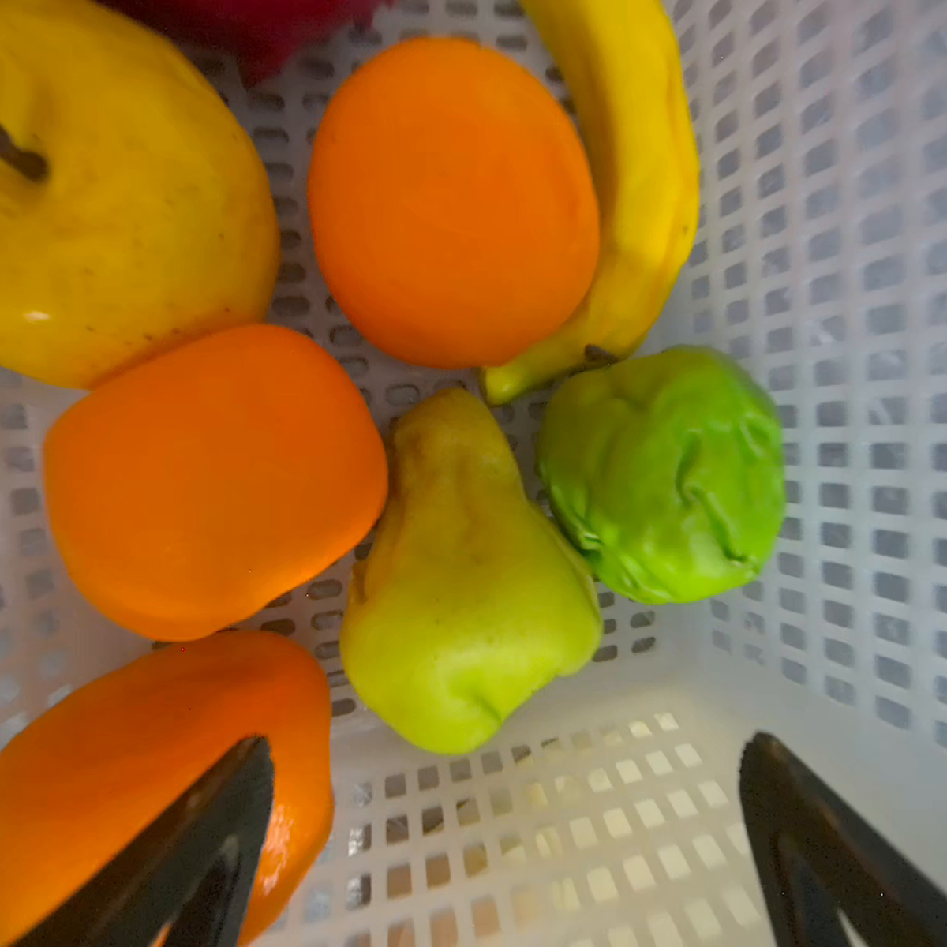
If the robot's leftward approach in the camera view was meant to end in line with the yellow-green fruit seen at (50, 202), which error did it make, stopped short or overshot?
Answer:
Stopped short.
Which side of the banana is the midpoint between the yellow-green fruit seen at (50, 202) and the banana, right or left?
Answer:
Left.
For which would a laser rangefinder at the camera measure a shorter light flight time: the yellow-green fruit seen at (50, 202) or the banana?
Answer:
The yellow-green fruit.
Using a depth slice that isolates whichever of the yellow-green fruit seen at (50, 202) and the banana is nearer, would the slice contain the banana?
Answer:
No.
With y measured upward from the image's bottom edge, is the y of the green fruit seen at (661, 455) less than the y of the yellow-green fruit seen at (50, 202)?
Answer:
Yes.
